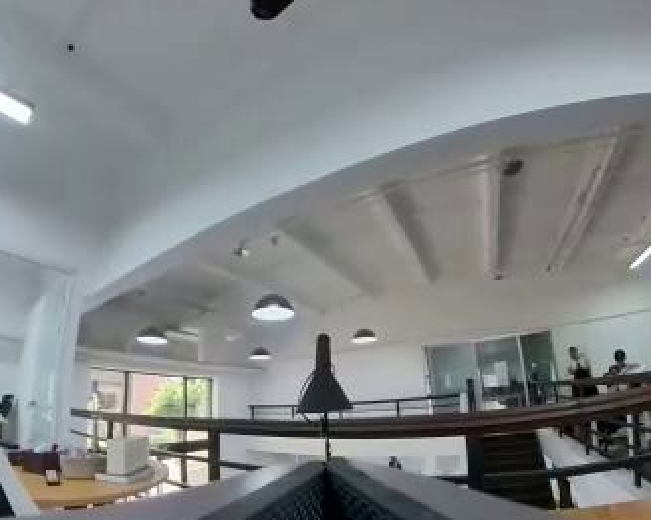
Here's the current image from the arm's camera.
* **distant one of the spot at pixel (189, 68), the spot at pixel (427, 302):** spot at pixel (427, 302)
* **distance from camera to the spot at pixel (211, 167) (metres):** 2.15
* **the spot at pixel (477, 259) range from camera (metres):** 5.64
* **d_depth(the spot at pixel (544, 197), the spot at pixel (90, 149)) (metres):** 0.92
* **3D dist the spot at pixel (189, 68) to the spot at pixel (544, 197) (metres):** 4.51
